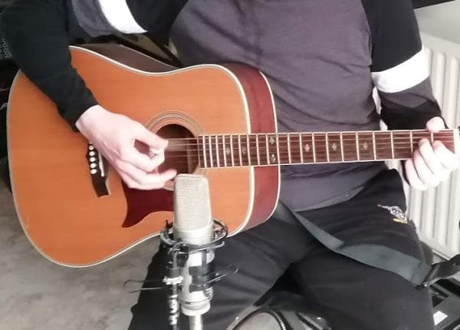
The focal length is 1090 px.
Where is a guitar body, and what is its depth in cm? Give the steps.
Position in the image: (166, 114)
Edges: (12, 188), (272, 110)
Size in the image = sqrt((272 - 12)**2 + (188 - 110)**2) = 271 px
Real size ~ 46.7 cm
Distance from the camera = focal length * real size / size in the image = 1090 * 46.7 / 271 = 187.8 cm
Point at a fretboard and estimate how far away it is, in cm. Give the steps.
Position in the image: (314, 148)
Edges: (197, 150), (457, 141)
Size in the image = sqrt((457 - 197)**2 + (150 - 141)**2) = 260 px
Real size ~ 42.0 cm
Distance from the camera = focal length * real size / size in the image = 1090 * 42.0 / 260 = 176.1 cm
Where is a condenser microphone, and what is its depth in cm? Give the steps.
Position in the image: (197, 235)
Edges: (191, 174), (197, 328)
Size in the image = sqrt((197 - 191)**2 + (328 - 174)**2) = 154 px
Real size ~ 20.2 cm
Distance from the camera = focal length * real size / size in the image = 1090 * 20.2 / 154 = 143.0 cm
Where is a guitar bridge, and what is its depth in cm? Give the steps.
Position in the image: (97, 170)
Edges: (91, 143), (103, 195)
Size in the image = sqrt((103 - 91)**2 + (195 - 143)**2) = 53 px
Real size ~ 9.1 cm
Distance from the camera = focal length * real size / size in the image = 1090 * 9.1 / 53 = 187.2 cm
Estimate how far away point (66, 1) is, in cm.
187.0
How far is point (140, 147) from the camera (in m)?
1.839
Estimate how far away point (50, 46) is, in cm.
183.8
